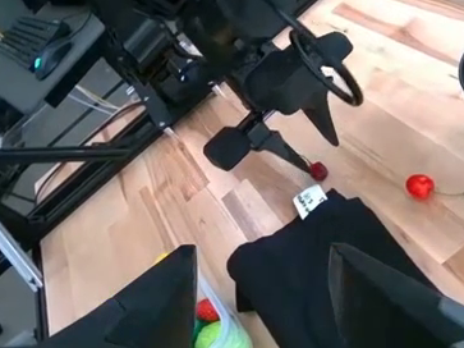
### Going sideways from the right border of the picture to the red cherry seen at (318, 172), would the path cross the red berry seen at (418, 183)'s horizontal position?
yes

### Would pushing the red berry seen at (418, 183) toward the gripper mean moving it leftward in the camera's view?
yes

